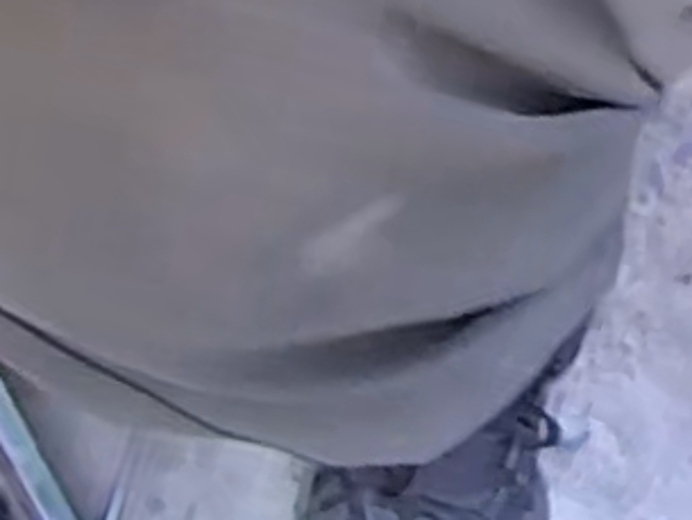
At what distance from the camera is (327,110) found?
28.2 cm

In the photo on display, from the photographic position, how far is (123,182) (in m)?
0.28

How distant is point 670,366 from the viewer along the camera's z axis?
666 millimetres

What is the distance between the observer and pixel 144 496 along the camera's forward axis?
0.66 m

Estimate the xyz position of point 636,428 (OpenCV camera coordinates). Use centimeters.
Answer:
(14.5, 8.4, 65.4)

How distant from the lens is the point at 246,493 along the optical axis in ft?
2.15

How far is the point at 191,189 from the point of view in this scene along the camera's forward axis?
283mm

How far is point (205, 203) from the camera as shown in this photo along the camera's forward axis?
286mm

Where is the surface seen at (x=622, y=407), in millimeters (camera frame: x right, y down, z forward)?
(139, 74, 659)

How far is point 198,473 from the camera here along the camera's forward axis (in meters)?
0.66

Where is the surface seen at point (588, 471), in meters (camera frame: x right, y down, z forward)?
(0.120, 0.104, 0.646)

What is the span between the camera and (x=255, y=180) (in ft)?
0.94
